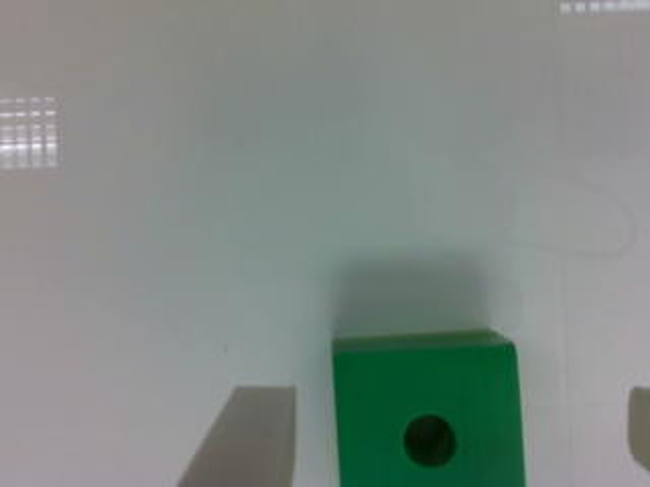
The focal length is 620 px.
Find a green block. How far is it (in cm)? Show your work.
Location: (429, 408)
Edges: (338, 418), (519, 407)
Span in pixels = √((519 − 338)² + (418 − 407)²) = 181 px
True span ≈ 5.8 cm
Depth = focal length × true span / span in pixels = 620 × 5.8 / 181 = 19.9 cm
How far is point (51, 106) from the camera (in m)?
0.231
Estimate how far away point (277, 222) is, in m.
0.231
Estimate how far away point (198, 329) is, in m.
0.231
